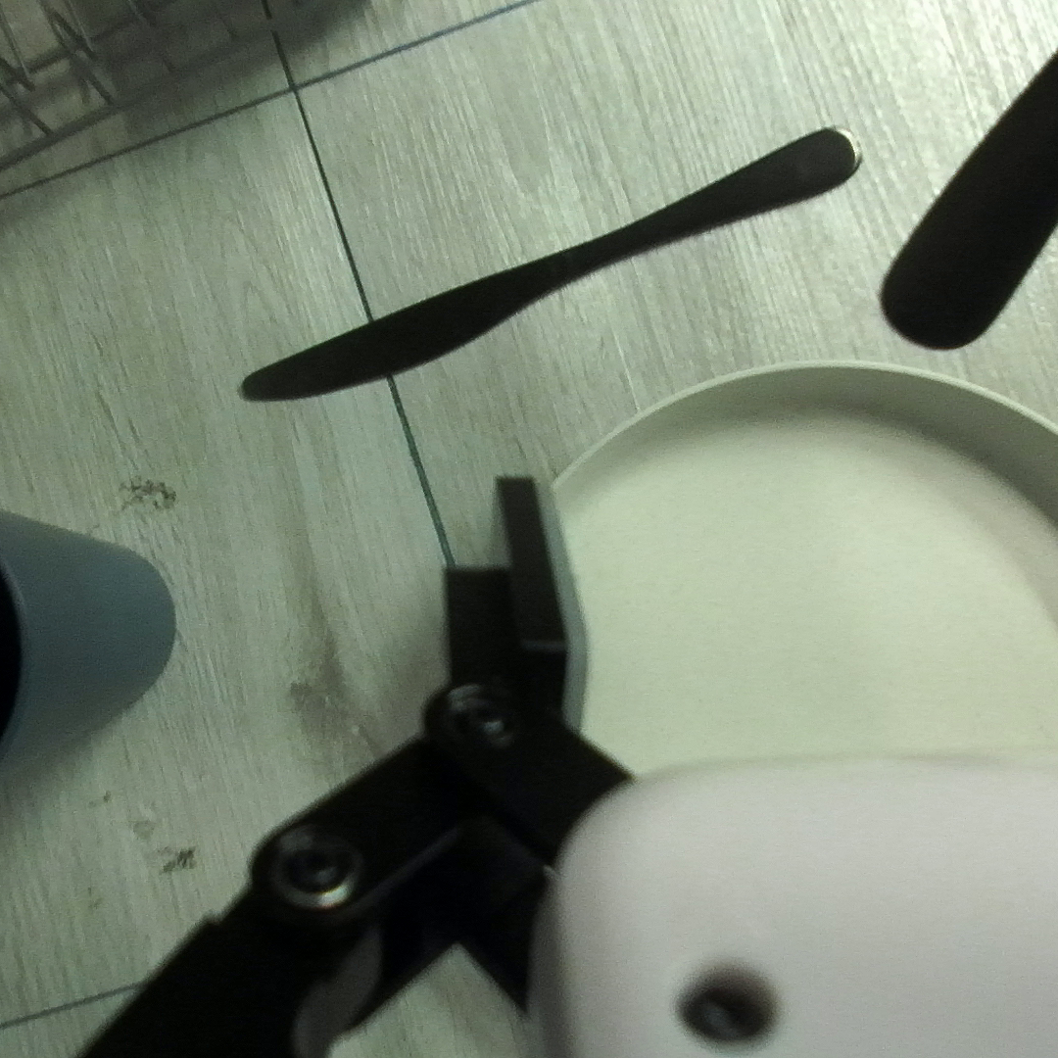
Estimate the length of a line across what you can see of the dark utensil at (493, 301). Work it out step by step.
True size ~ 23.5 cm
Opposite edges: (261, 400), (855, 147)
Size in pixels = sqrt((855 - 261)**2 + (400 - 147)**2) = 646 px
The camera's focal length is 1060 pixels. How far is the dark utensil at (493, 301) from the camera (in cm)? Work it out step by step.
Distance = focal length * true size / size in pixels = 1060 * 23.5 / 646 = 38.6 cm
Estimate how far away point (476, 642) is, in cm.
12.3
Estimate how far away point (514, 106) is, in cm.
39.6
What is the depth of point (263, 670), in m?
0.398
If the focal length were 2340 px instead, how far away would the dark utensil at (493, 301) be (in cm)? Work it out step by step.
Distance = focal length * true size / size in pixels = 2340 * 23.5 / 646 = 85.1 cm
